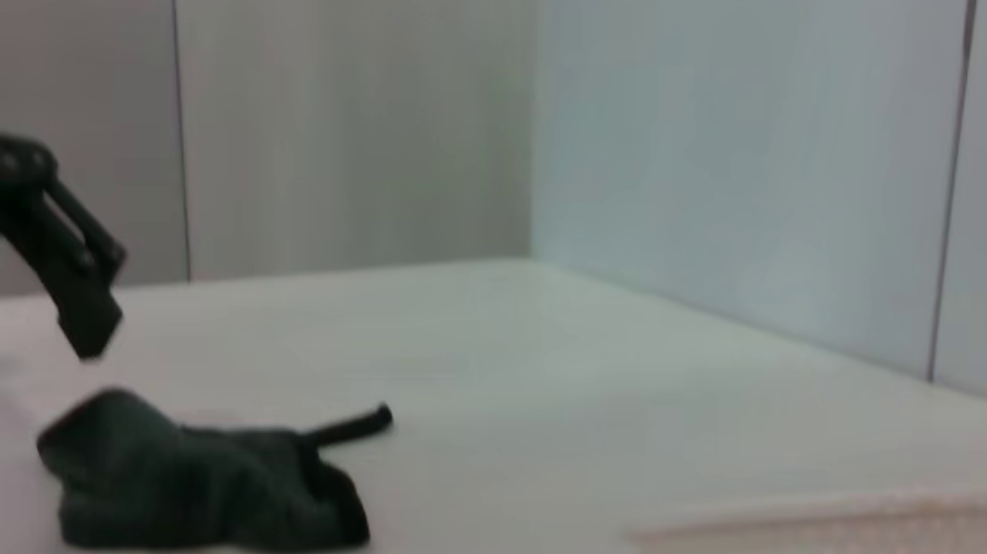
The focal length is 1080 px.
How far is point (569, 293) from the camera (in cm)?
75.1
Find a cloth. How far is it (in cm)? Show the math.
Position in the image: (152, 483)
Opposite edges: (46, 467), (347, 476)
Apparent size = √((347 - 46)² + (476 - 467)²) = 301 px
Real size ≈ 10.8 cm
Distance from the camera = focal length · real size / apparent size = 1080 · 10.8 / 301 = 38.8 cm
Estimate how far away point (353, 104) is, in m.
1.316
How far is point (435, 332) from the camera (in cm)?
63.7
